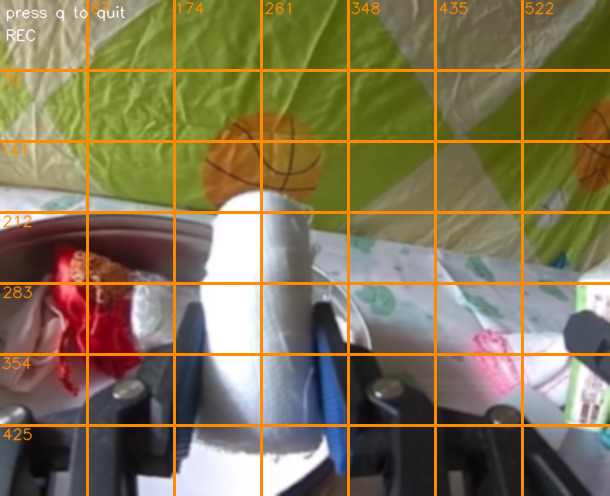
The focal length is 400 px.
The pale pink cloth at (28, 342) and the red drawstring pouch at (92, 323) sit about 4.4 cm from each other.
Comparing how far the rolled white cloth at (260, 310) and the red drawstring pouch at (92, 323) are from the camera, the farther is the red drawstring pouch.
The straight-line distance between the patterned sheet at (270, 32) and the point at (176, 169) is 20.4 cm.
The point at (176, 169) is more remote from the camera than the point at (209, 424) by 37.5 cm.
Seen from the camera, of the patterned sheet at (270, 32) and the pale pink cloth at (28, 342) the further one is the patterned sheet.
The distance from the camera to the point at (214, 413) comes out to 9.2 cm.
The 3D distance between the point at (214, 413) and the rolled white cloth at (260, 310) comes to 3.0 cm.
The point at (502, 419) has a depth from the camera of 7.2 cm.
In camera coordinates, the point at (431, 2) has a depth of 39.8 cm.
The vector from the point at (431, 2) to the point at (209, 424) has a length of 49.4 cm.
